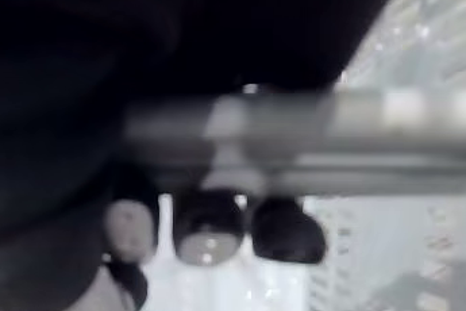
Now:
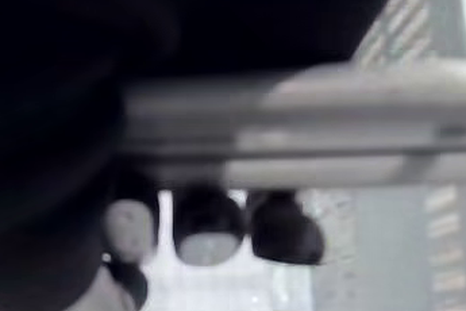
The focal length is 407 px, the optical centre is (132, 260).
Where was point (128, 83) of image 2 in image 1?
on the gripper
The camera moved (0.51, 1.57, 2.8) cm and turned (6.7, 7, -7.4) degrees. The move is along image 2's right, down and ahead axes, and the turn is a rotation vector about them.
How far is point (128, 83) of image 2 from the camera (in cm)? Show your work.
Same point in image 1: it moves with the camera, so can't triangulate
Depth by eye ≈ 6.5 cm
